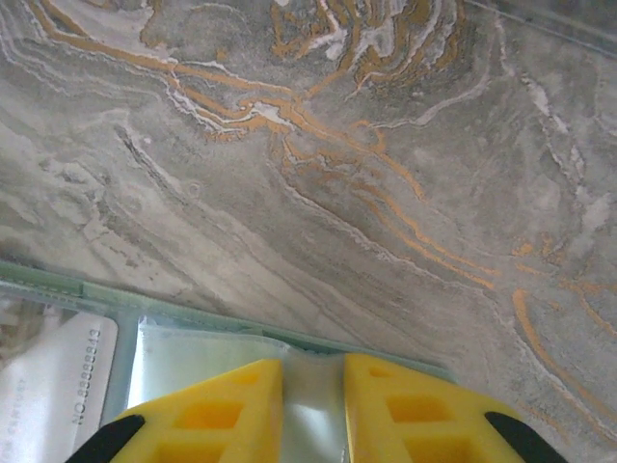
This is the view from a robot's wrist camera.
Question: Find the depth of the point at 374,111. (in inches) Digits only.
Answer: 3.7

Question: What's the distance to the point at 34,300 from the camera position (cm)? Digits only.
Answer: 9.7

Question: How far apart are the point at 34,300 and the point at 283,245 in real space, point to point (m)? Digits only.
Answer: 0.067

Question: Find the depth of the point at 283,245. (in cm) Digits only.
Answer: 9.7

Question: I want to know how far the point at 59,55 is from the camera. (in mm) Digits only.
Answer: 95

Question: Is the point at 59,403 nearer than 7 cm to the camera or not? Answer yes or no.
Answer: no

